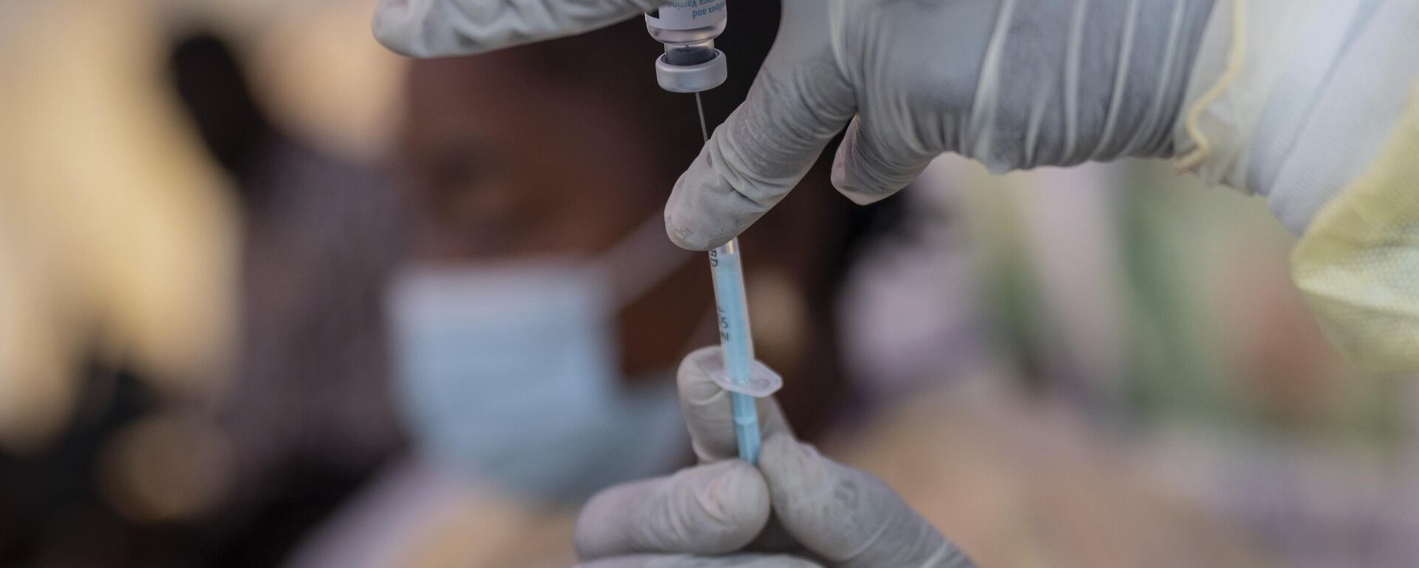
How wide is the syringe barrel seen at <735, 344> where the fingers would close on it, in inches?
0.4 inches
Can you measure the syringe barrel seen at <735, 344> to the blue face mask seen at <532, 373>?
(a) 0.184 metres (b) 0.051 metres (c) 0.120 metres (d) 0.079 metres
(a) 0.184 metres
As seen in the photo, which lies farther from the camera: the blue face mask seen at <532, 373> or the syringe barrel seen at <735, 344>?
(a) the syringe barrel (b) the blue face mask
(b) the blue face mask
